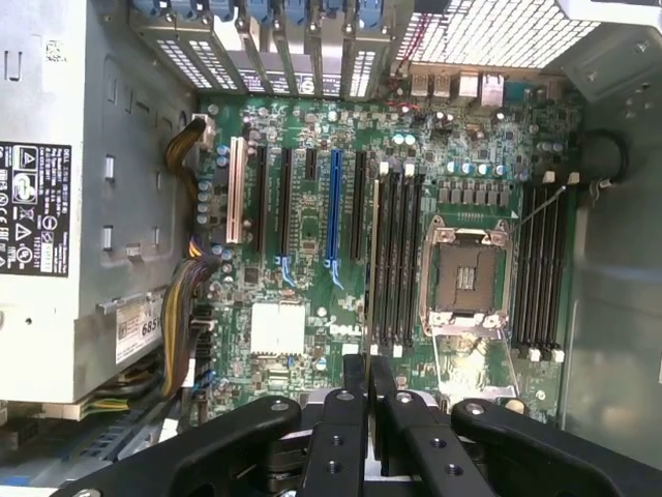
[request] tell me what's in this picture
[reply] a black gripper is reaching into an open desktop computer case with a green circuit board, memory slots, an empty processor socket and bundles of cables.
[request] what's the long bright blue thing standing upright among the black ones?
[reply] an expansion card slot
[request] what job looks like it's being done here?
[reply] the gripper seems to be working on the memory slots inside a computer.
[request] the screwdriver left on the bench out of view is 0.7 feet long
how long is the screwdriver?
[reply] 0.7 feet
[request] From this vantage point, how far off is the large green motherboard located at x=309, y=223? [centimeters] A rough figure will do.
[reply] 34
